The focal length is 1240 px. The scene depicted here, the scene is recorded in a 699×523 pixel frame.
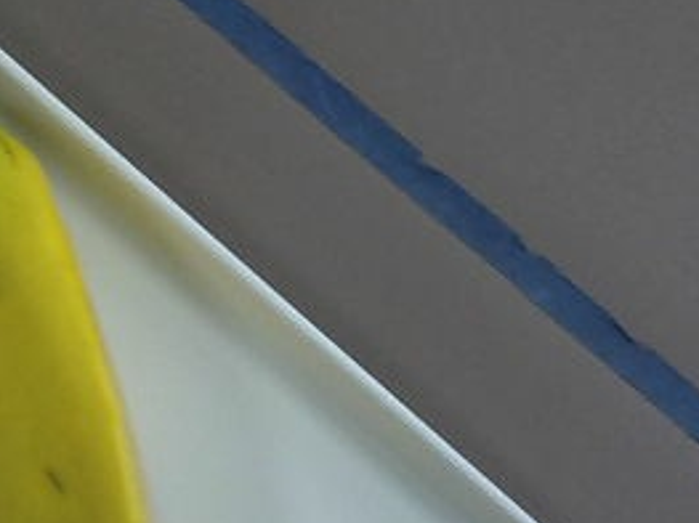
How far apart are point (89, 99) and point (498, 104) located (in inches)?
3.76

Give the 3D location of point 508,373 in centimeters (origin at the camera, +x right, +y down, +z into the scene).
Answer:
(3.6, 2.5, 29.0)

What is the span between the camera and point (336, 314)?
0.917 ft

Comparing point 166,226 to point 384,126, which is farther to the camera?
point 384,126

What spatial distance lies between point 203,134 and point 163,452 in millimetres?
70

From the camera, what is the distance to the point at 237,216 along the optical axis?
0.274 metres

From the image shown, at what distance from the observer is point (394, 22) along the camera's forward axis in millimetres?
286

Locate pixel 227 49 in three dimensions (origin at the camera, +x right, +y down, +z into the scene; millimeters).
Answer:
(-27, -48, 275)

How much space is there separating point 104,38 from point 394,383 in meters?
0.101

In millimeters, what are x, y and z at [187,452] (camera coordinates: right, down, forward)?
(-35, 41, 268)

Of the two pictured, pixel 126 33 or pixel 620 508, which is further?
pixel 620 508

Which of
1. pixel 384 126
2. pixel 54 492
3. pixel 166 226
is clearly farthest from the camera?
pixel 384 126

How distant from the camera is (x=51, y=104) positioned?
0.256 metres

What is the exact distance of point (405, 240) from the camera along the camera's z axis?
0.284 metres

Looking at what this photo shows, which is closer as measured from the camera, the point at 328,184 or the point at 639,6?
the point at 328,184

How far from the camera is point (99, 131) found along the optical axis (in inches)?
10.51

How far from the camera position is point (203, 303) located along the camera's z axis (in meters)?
0.269

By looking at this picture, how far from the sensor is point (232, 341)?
0.889 ft

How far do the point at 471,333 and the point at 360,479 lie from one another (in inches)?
1.65

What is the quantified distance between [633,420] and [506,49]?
0.092 metres

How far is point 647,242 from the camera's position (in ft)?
0.986

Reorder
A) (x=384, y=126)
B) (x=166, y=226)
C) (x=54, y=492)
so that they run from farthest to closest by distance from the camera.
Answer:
1. (x=384, y=126)
2. (x=166, y=226)
3. (x=54, y=492)

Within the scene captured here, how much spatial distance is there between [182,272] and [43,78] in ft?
0.171
